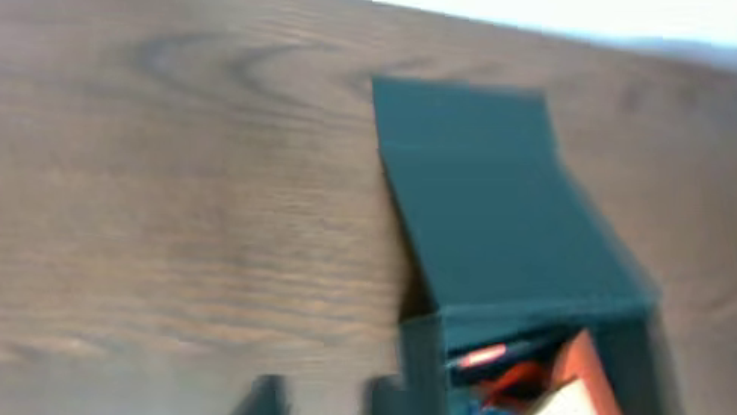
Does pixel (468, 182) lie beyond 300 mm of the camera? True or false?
true
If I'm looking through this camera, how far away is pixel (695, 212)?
approximately 583 mm
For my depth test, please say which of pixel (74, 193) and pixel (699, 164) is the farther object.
pixel (699, 164)
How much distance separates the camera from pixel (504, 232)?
approximately 427 mm
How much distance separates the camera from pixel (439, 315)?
approximately 354 mm
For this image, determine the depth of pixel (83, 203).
approximately 369 mm
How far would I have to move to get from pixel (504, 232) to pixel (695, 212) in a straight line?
approximately 297 mm
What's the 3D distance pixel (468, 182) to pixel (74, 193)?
approximately 337 mm
